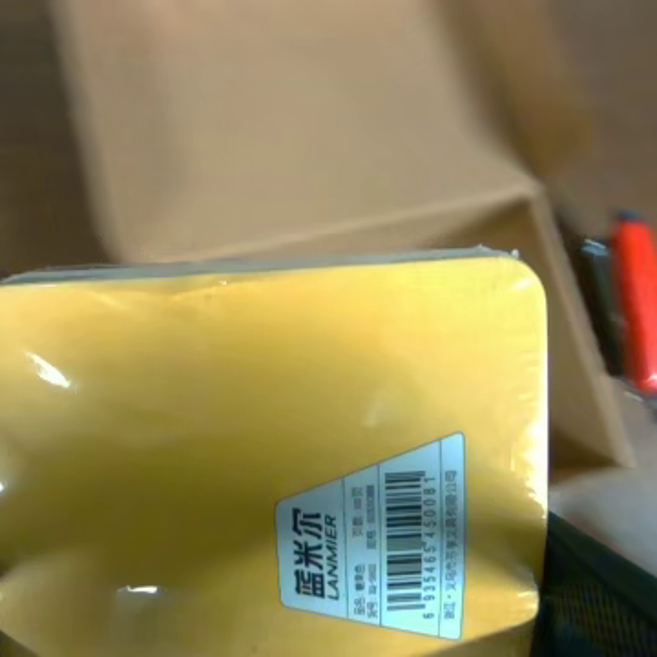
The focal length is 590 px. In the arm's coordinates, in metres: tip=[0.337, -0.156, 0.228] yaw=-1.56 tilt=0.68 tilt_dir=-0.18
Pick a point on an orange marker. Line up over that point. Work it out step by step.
Orange marker: at (654, 349)
Where the gripper would land: (265, 539)
Gap right in the picture ≈ 0.263 m
Gap up in the picture ≈ 0.076 m
Picture right, in the arm's axes = (cos(yaw), sin(yaw)) = (cos(-1.56), sin(-1.56)) = (0.011, -1.000)
Picture up, in the arm's axes = (-sin(yaw), cos(yaw)) = (1.000, 0.011)
Move = gap right × picture right + gap up × picture up = 0.263 × (0.011, -1.000) + 0.076 × (1.000, 0.011) = (0.079, -0.262) m
New position = tip + move = (0.337, -0.156) + (0.079, -0.262) = (0.416, -0.418) m
Distance to move = √(0.079² + (-0.262)²) = 0.274 m
Lined up before the move (within 0.02 m)? 0.274 ≥ 0.02, so no
